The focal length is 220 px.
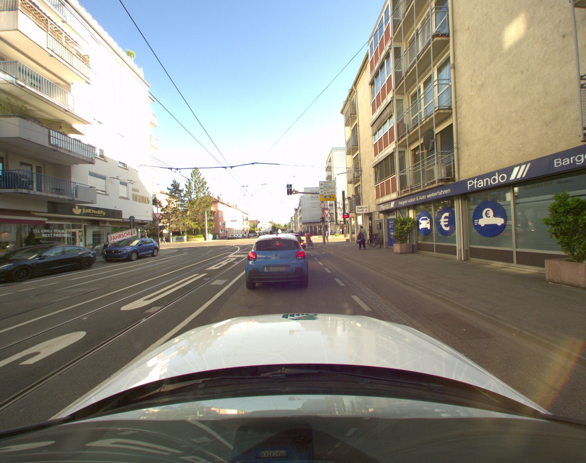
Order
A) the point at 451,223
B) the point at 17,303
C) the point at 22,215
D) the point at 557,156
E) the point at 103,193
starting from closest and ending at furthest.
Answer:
the point at 557,156 < the point at 17,303 < the point at 451,223 < the point at 22,215 < the point at 103,193

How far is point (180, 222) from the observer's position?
6840cm

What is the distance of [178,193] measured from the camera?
189 feet

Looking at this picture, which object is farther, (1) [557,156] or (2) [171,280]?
(2) [171,280]

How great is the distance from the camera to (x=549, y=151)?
17.9 feet

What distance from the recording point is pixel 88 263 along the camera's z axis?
12167mm

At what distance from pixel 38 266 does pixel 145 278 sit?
19.9 ft

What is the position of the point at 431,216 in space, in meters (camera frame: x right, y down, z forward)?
(6.21, -0.62, 10.16)

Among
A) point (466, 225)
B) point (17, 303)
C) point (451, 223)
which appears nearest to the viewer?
point (17, 303)

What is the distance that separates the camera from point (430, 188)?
927 cm

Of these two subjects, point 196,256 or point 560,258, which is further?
point 196,256

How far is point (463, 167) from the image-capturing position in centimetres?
806

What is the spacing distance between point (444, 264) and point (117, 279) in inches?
455

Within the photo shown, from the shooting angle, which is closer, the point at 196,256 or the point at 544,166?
the point at 544,166

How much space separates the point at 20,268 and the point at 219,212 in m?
63.6

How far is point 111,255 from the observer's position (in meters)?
14.4

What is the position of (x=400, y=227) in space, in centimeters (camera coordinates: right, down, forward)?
(540, -12, 1141)

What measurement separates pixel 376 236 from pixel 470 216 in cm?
750

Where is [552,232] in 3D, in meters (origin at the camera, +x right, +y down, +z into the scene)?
(5.54, 0.04, 4.75)

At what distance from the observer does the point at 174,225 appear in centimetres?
5735

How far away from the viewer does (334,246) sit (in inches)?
723

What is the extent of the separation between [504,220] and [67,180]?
79.2 ft

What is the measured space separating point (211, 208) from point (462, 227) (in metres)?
60.8
